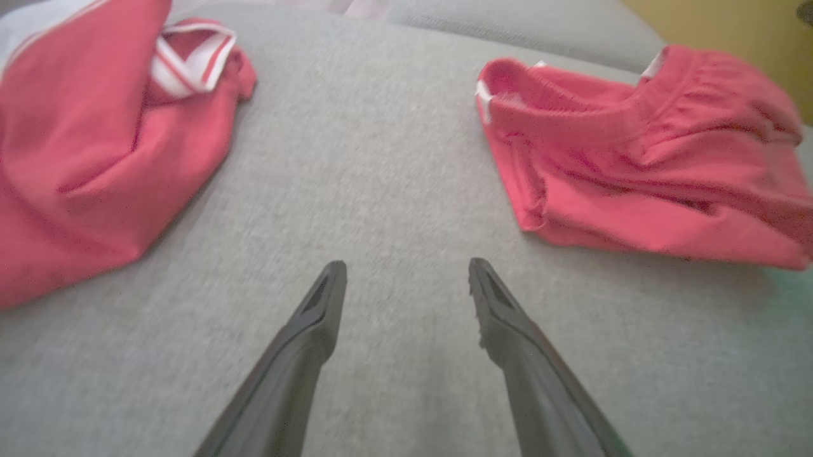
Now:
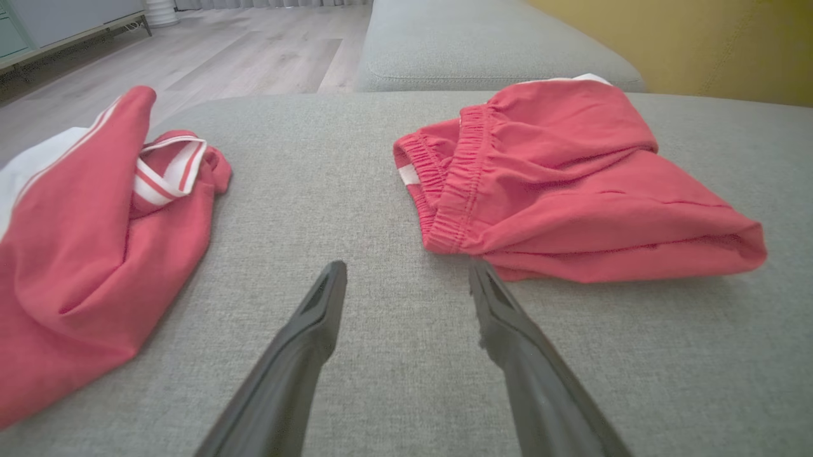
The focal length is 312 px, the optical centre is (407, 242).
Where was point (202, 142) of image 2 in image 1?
[230, 36]
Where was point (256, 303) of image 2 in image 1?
[279, 224]
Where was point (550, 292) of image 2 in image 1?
[593, 266]
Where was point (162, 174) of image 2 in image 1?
[184, 61]
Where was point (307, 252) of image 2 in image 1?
[339, 180]
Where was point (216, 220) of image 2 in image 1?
[237, 128]
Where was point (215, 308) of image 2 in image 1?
[232, 223]
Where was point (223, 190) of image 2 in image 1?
[247, 97]
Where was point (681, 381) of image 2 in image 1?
[709, 376]
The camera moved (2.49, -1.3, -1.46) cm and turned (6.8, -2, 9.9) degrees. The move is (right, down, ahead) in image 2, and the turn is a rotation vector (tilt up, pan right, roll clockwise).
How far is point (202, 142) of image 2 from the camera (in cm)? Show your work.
Same point in image 1: (230, 36)
Lens distortion: small
Corrected for the turn = (230, 36) rotated by (-6.8, 2, -9.9) degrees = (227, 118)
Parallax in x = 227 - 202 = 25 px
Pixels from centre = 227 - 407 = -180 px
Depth = (focal length · move right - pixels from centre · move ahead) / parallax = (312 · 2.49 - (-180) · (-1.46)) / 25 = (776.88 - 262.8) / 25 = 514.08 / 25 = 20.6 cm
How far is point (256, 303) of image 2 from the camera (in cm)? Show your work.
Same point in image 1: (279, 224)
Lens distortion: small
Corrected for the turn = (279, 224) rotated by (-6.8, 2, -9.9) degrees = (293, 282)
Parallax in x = 293 - 256 = 37 px
Pixels from centre = 293 - 407 = -114 px
Depth = (focal length · move right - pixels from centre · move ahead) / parallax = (312 · 2.49 - (-114) · (-1.46)) / 37 = (776.88 - 166.44) / 37 = 610.44 / 37 = 16.5 cm
